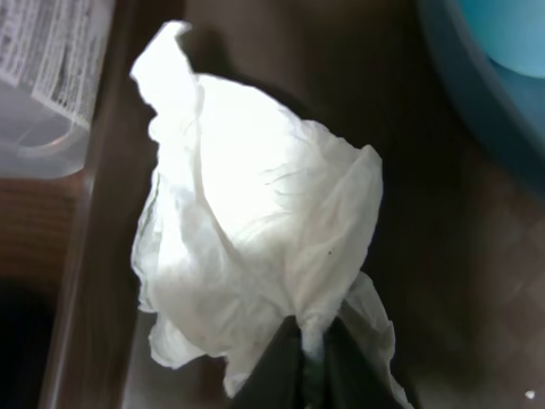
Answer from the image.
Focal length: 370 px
From the brown tray at (466, 295), how far is the crumpled tissue at (250, 216)?
Options: 14.7 centimetres | 7.1 centimetres

7.1 centimetres

From the surface at (372, 257), how far is the surface at (307, 24)?
Options: 8.0 centimetres | 15.3 centimetres

8.0 centimetres

From the surface at (520, 385), how far is the surface at (279, 268)?
Options: 8.3 centimetres | 4.3 centimetres

8.3 centimetres

From the surface at (478, 156), how far is the surface at (270, 131)?
Options: 4.6 centimetres | 6.8 centimetres | 3.1 centimetres

6.8 centimetres

Tell me the distance from the viewpoint to the crumpled tissue at (250, 216).
Options: 7.2 centimetres | 5.0 centimetres | 10.2 centimetres

10.2 centimetres

